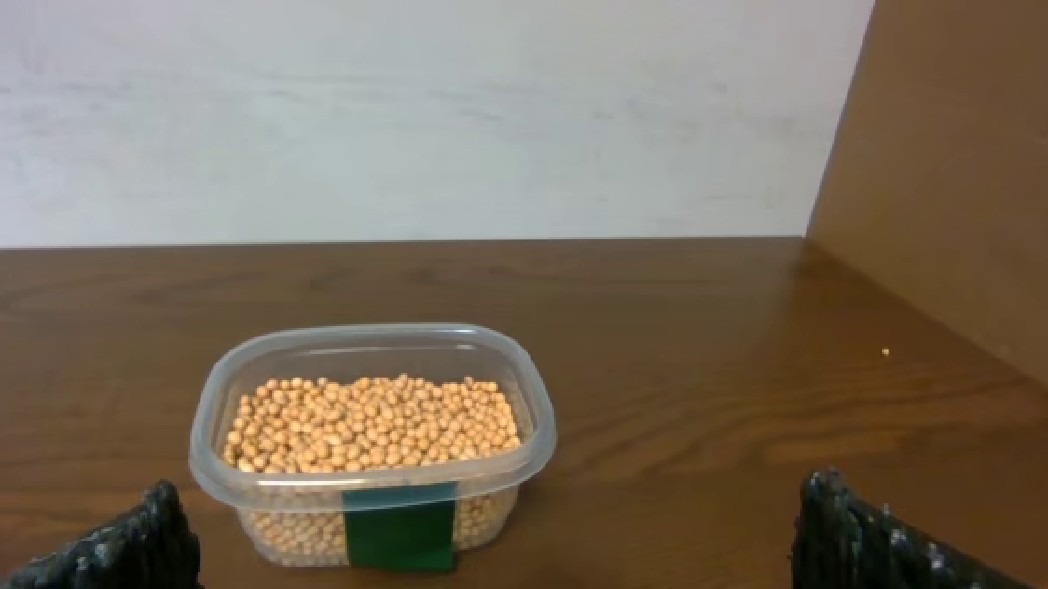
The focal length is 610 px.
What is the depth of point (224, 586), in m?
0.27
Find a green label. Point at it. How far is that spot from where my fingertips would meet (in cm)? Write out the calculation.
Where the fingertips would meet: pixel (481, 554), depth ≈ 9.5 cm
Green label: pixel (399, 537), depth ≈ 26.2 cm
Forward = object depth - fingertip depth = 26.2 - 9.5 = 16.7 cm
Right of the fingertips ≈ -3.6 cm
Down from the fingertips ≈ 5.4 cm
Straight-line distance = sqrt(forward^2 + right^2 + down^2) = sqrt(16.7^2 + (-3.6)^2 + 5.4^2) = 17.9 cm
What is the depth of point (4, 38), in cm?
46.5
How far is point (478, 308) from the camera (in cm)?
50.4
